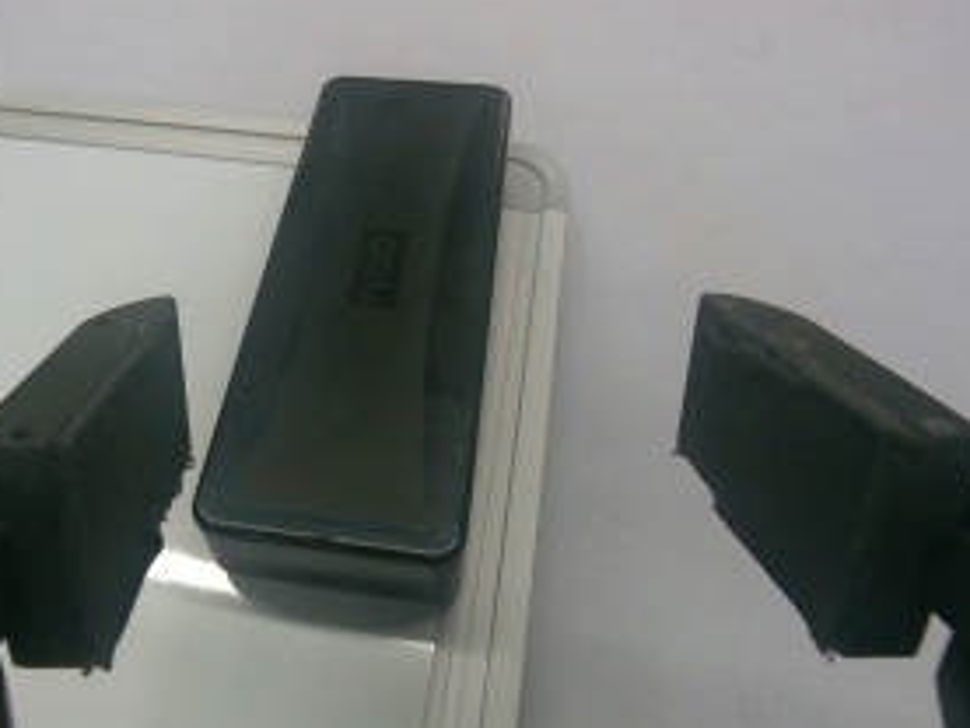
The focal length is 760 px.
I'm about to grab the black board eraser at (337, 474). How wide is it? around 4.8 cm
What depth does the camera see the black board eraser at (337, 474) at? around 13.8 cm
